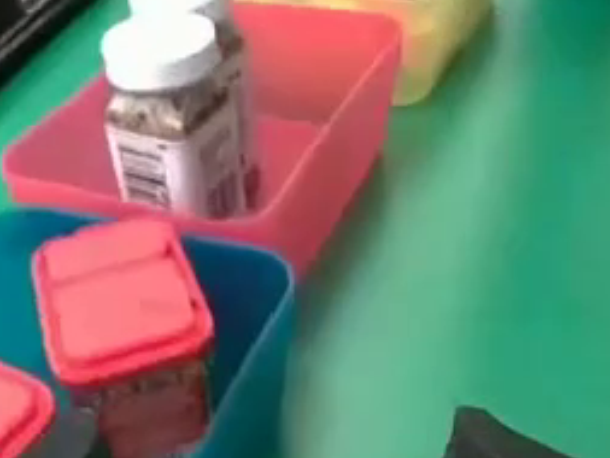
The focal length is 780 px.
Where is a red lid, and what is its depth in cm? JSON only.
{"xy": [116, 288], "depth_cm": 24.8}
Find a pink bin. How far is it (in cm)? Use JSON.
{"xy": [321, 51], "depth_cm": 45.8}
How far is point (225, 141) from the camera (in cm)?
34.0
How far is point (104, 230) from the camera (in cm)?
27.2
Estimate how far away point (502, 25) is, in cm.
56.6
